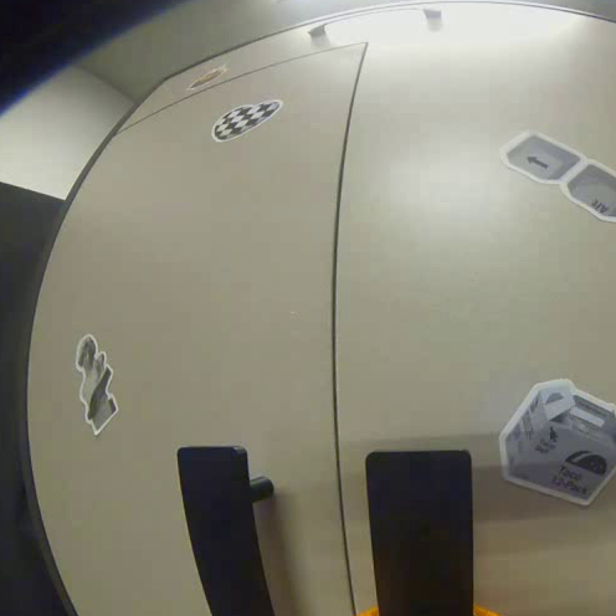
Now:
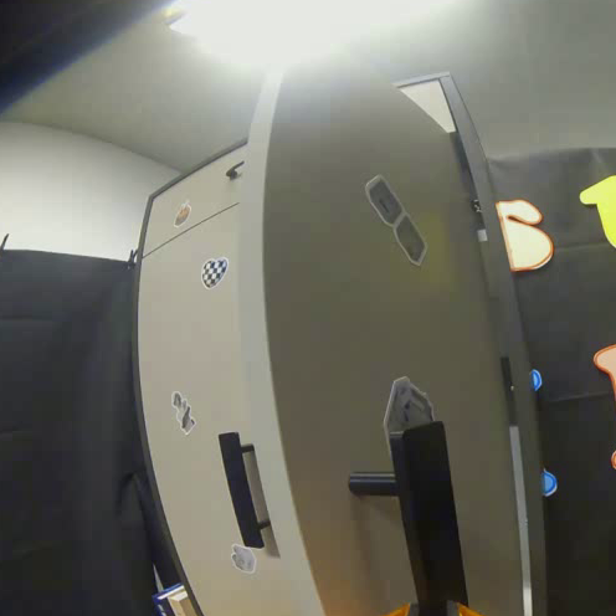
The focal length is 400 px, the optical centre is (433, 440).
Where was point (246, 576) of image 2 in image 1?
out of view
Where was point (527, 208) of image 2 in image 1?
out of view
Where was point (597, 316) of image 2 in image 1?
out of view
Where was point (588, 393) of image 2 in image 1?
out of view
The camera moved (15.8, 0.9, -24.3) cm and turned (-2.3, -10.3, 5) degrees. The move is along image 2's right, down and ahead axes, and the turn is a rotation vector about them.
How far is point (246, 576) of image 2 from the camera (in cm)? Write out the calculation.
Same point in image 1: out of view, so can't triangulate
Estimated depth ≈ 44.6 cm
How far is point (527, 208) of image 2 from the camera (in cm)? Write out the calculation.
Same point in image 1: out of view, so can't triangulate
Estimated depth ≈ 78.7 cm
